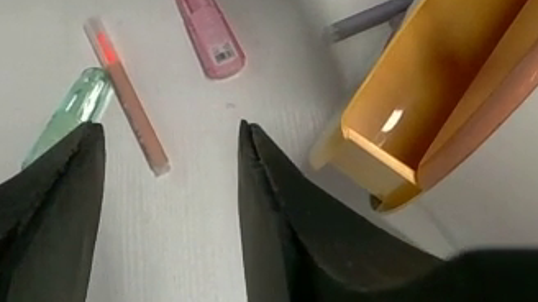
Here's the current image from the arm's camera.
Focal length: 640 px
Q1. Should I advise someone starting from the translucent green plastic marker at (89, 97) to search to the right in the image for the pink marker at (220, 53)?
A1. yes

Q2. If this photo were rotated 90 degrees counterclockwise, would the thin orange pen at (104, 48) be above or below the pink marker at (220, 53)?
A2. below

Q3. A puck slides from the translucent green plastic marker at (89, 97) horizontally toward the right border of the image. Will it go over the image's central vertical line?
A3. yes

Q4. Suppose a toy car drives from the thin orange pen at (104, 48) straight to the photo's right side. Does it have to cross the middle of the photo?
A4. yes

